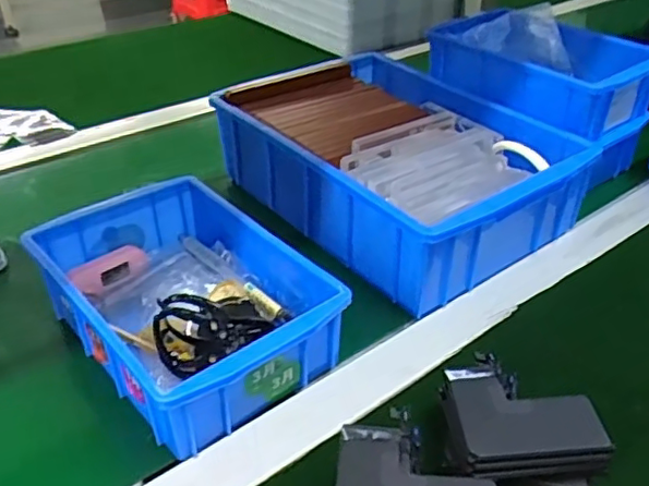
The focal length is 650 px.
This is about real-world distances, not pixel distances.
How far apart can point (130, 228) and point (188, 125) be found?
242mm

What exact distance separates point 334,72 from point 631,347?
0.383 meters

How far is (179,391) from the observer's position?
34.1 cm

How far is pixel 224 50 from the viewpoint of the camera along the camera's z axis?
0.924m

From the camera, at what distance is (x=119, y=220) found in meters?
0.494

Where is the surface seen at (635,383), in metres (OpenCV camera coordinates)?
(0.203, 0.092, 0.416)

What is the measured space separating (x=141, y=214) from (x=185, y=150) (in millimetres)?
184

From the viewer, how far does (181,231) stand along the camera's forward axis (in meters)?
0.527

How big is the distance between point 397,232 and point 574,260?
0.171m

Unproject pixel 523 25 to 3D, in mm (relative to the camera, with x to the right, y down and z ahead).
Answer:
(190, -208, 615)

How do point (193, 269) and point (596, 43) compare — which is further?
point (596, 43)

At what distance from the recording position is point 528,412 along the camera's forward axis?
356 millimetres

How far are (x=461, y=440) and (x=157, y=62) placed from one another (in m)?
0.722

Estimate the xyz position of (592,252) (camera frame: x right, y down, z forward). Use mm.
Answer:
(221, 8, 526)

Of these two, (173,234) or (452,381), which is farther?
(173,234)

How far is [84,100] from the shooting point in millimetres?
894

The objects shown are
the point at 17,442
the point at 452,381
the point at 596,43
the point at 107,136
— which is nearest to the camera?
the point at 452,381

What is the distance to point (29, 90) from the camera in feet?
2.863

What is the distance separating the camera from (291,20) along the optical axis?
0.993 meters

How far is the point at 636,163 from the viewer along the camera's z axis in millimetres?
645

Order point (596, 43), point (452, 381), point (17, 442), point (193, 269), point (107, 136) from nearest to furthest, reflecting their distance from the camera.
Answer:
point (452, 381) → point (17, 442) → point (193, 269) → point (596, 43) → point (107, 136)

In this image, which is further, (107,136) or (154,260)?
(107,136)

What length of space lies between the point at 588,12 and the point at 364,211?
86.6cm
